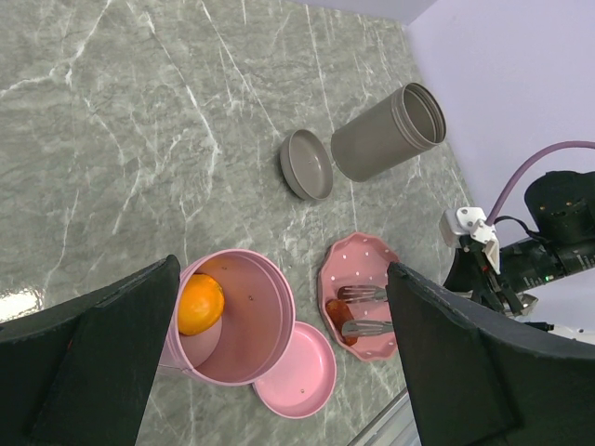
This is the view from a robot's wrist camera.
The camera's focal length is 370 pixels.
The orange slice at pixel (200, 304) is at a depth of 0.367 meters.
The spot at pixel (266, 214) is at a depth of 0.514 meters.
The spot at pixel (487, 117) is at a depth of 0.864 meters.
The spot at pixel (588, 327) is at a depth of 0.824 meters.
